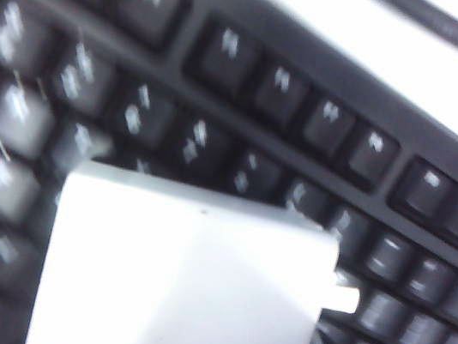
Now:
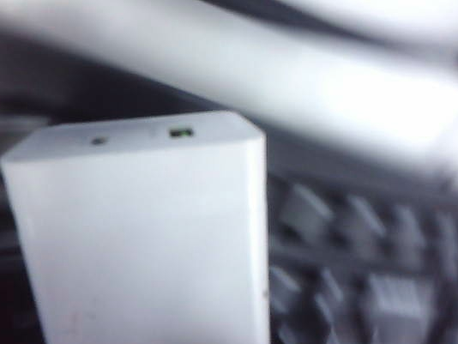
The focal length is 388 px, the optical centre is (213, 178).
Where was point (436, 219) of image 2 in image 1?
out of view
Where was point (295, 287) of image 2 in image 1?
[395, 248]
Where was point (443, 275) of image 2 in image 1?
out of view
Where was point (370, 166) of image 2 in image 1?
out of view
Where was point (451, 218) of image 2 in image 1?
out of view
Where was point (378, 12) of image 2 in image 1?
out of view
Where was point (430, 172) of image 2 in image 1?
out of view
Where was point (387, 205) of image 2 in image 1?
out of view
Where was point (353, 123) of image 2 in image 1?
out of view
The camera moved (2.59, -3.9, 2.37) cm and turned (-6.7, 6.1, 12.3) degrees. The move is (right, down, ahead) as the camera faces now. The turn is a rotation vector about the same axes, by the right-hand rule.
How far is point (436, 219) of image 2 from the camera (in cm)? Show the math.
Same point in image 1: out of view, so can't triangulate
Depth ≈ 13.6 cm
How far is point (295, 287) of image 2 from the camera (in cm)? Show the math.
Same point in image 1: (395, 248)
Lens distortion: small
Corrected for the turn = (395, 248) rotated by (6.7, -6.1, -12.3) degrees = (351, 166)
Shift in y = 166 - 287 = -121 px
Pixels from centre = 166 - 178 = -12 px
Depth = (focal length * move down - pixels from centre * move ahead) / shift = (388 * (-3.9) - (-12) * 2.37) / (-121) = (-1513.2 - (-28.44)) / (-121) = -1484.76 / (-121) = 12.3 cm
